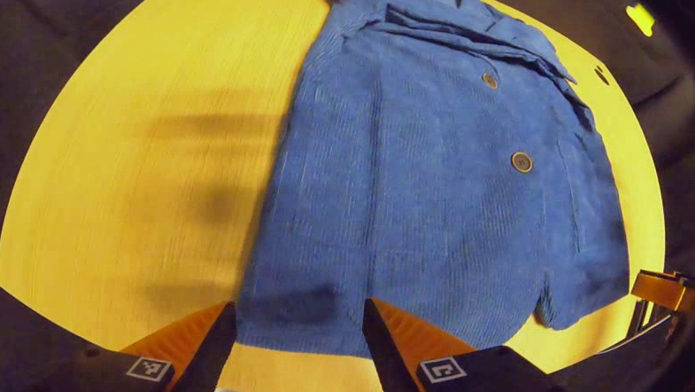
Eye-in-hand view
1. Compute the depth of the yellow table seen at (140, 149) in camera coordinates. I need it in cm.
19.0 cm
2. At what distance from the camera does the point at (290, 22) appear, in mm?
256 mm
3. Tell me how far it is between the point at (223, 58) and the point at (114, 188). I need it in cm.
17.3 cm
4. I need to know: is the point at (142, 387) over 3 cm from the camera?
yes
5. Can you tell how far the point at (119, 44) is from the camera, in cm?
24.8 cm
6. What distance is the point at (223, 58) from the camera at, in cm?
22.8 cm
